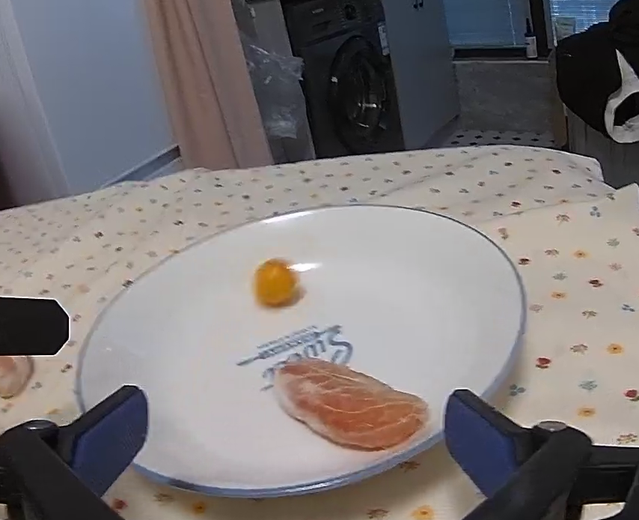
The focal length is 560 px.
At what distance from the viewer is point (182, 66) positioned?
4.059 feet

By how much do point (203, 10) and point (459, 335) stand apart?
122.1cm

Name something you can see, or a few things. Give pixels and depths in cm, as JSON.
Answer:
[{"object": "pomelo segment", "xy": [353, 404], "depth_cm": 20.6}]

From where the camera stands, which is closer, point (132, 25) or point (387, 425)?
point (387, 425)

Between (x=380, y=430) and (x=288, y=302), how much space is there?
12.2 centimetres

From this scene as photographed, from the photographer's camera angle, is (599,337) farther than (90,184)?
No

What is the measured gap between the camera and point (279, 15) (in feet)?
5.048

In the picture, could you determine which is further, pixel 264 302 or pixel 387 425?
pixel 264 302

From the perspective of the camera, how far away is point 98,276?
1.305 ft

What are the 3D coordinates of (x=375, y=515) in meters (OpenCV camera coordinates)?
(0.021, 0.092, 0.187)

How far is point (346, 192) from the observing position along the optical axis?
456 millimetres

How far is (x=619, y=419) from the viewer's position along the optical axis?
0.196m

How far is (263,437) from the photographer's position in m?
0.228

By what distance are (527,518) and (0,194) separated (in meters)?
1.388

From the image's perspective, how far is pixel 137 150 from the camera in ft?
3.952

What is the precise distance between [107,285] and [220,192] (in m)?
0.163

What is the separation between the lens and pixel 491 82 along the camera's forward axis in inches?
101.27

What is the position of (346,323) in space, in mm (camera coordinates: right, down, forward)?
(14, 33, 287)
